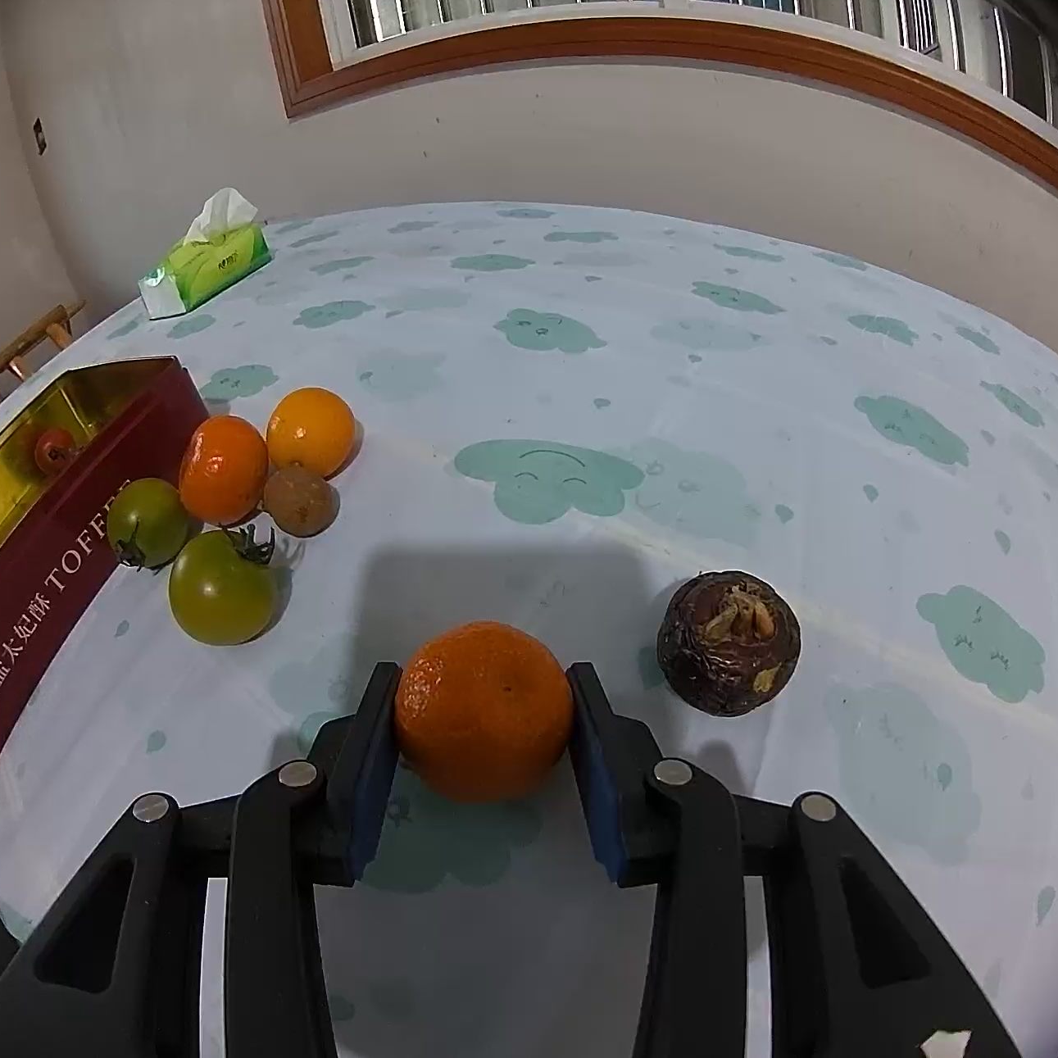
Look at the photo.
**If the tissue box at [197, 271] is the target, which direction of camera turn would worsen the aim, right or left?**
right

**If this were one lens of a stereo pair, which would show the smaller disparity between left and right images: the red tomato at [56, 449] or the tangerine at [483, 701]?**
the red tomato

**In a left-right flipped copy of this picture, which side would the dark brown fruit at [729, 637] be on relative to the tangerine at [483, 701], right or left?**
left

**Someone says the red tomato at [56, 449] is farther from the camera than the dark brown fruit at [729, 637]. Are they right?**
yes

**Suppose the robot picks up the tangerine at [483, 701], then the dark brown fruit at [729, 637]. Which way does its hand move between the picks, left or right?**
right

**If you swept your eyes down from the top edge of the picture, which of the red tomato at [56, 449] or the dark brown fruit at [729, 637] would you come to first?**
the red tomato

